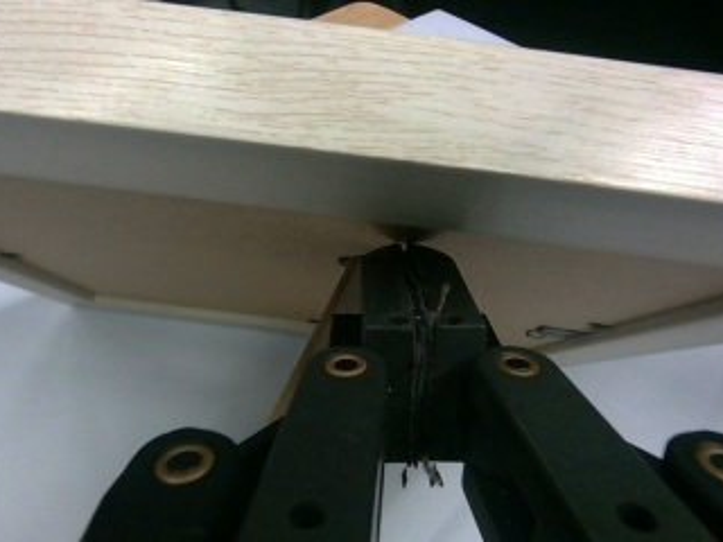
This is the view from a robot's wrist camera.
closer: point [626, 91] or the brown backing board at [159, 256]	point [626, 91]
farther from viewpoint point [575, 188] vs point [73, 226]	point [73, 226]
viewer distance to the folding stand at [410, 310]	85 mm
viewer distance to point [633, 136]	89 mm
point [355, 145] vs point [32, 482] nearer	point [355, 145]
